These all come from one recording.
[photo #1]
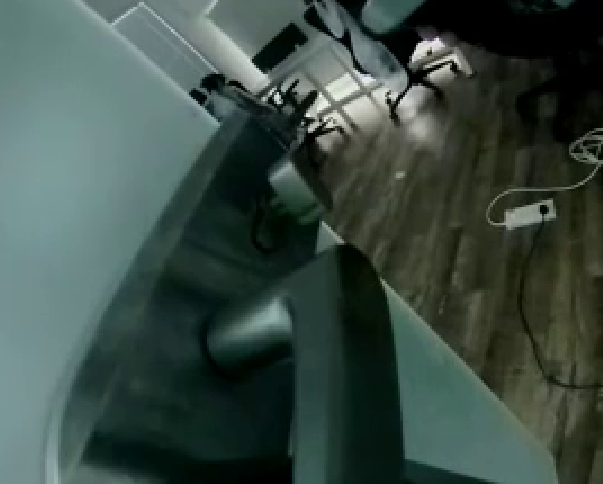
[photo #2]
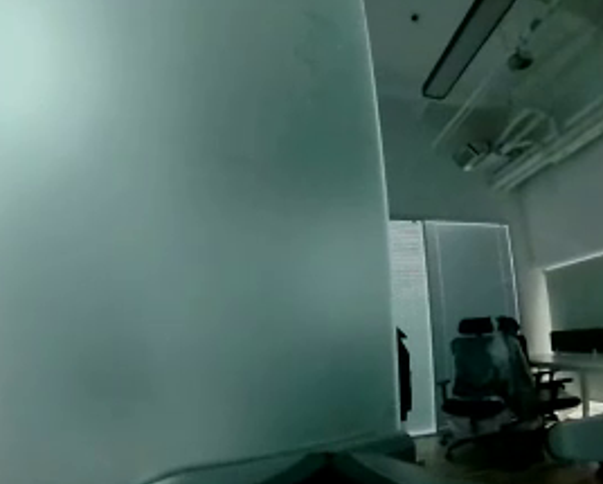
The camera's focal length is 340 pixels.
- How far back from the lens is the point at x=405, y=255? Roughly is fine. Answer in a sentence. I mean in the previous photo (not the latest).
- That's 5ft.
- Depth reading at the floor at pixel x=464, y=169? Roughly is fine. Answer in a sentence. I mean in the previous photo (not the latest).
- I'd say 5ft.
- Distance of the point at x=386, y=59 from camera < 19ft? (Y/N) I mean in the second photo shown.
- Y
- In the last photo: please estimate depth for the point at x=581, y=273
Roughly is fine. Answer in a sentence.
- That's 9ft.
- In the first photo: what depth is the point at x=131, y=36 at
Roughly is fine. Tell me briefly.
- 10ft from the camera.
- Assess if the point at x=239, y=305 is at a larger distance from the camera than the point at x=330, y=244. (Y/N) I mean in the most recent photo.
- N
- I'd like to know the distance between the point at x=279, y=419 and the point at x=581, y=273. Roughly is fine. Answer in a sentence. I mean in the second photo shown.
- I'd say 13ft.
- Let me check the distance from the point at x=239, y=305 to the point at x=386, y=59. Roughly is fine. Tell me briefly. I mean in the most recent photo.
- Close to 12ft.
